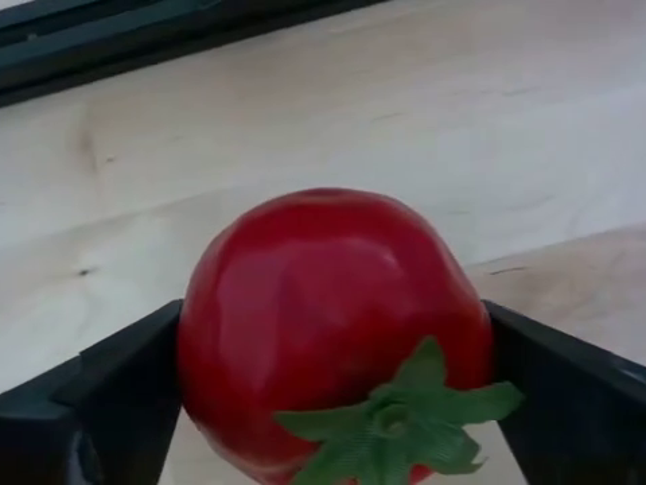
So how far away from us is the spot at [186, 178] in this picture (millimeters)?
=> around 145 mm
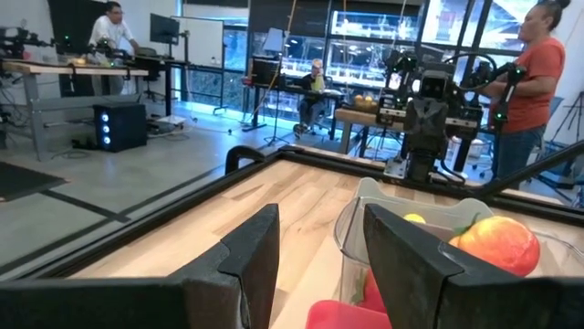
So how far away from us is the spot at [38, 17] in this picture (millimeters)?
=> around 3227 mm
